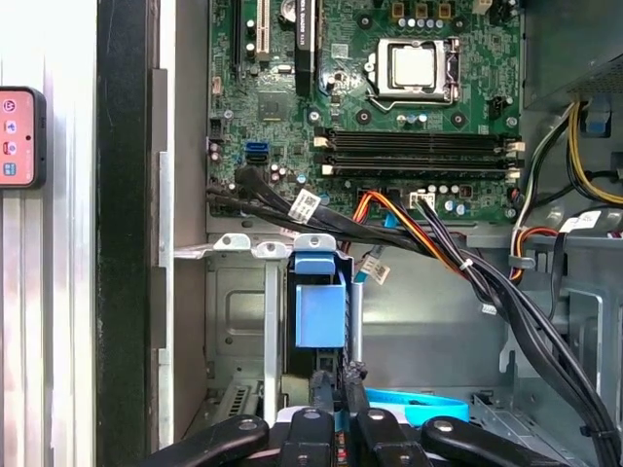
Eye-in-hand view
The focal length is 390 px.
Depth-wise, pixel column 287, row 203 or pixel column 434, row 153: which comes first?
pixel column 287, row 203
Give me the range from the camera to pixel column 239, row 251. (Unit: cm) Digits only.
16.0
How far away does pixel column 102, row 79 sit from the point where this was shot (cm)? Digits only.
13.9
nearer the camera? pixel column 477, row 366 or pixel column 246, row 438
pixel column 246, row 438
How far is pixel column 509, row 287 from where the picture was taken (cm)? Digits only.
23.8
